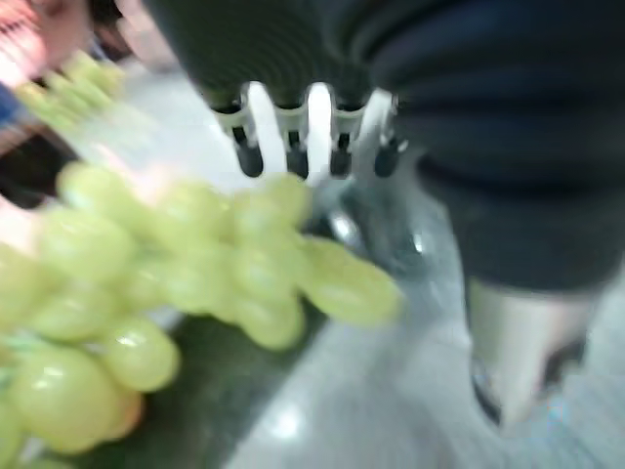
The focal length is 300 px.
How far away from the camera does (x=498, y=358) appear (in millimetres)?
82

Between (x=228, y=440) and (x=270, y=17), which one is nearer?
(x=270, y=17)

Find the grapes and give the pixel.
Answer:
[195,263]

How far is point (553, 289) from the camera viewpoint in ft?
0.200

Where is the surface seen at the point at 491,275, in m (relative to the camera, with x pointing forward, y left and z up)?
(0.066, -0.037, -0.004)

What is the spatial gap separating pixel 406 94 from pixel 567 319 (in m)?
0.061

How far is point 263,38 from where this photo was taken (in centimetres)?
6.5

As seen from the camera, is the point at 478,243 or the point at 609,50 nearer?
the point at 609,50

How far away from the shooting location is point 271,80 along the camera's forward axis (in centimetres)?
8.0

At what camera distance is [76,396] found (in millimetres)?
97

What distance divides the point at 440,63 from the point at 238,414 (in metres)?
0.140

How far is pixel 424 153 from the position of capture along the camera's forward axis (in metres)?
0.062

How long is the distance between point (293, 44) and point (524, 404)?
4.30 inches

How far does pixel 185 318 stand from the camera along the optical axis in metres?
0.130

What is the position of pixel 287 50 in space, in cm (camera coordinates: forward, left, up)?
(6.9, 0.7, 4.6)

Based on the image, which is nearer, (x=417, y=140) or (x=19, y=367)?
(x=417, y=140)

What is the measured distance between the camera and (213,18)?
6.0cm
